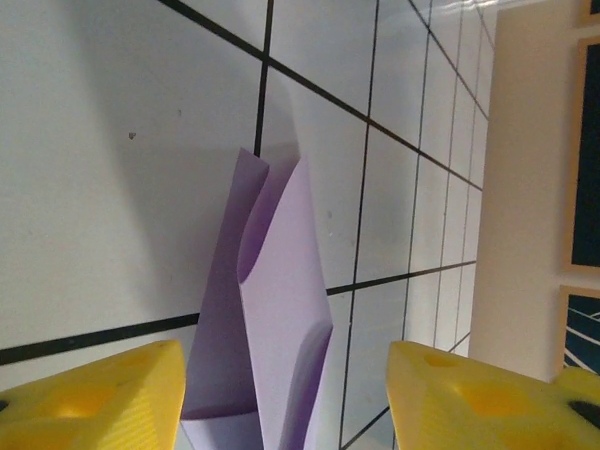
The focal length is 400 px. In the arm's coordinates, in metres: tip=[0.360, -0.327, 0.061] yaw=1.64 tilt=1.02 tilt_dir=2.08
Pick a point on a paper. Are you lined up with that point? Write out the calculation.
Paper: at (265, 325)
Where the gripper would land, going straight down: (151, 318)
Offset right in the picture: about 0.052 m
Offset up in the picture: about -0.018 m
Picture right, in the arm's axes = (cos(yaw), sin(yaw)) = (cos(1.64), sin(1.64)) = (-0.069, 0.998)
Picture up, in the arm's axes = (-sin(yaw), cos(yaw)) = (-0.998, -0.069)
Move = offset right * picture right + offset up * picture up = 0.052 * (-0.069, 0.998) + (-0.018) * (-0.998, -0.069) = (0.014, 0.053) m
New position = tip + move = (0.360, -0.327) + (0.014, 0.053) = (0.374, -0.274) m
Distance to move = sqrt(0.014^2 + 0.053^2) = 0.055 m
Lined up (within 0.02 m)? 0.055 >= 0.02, so no
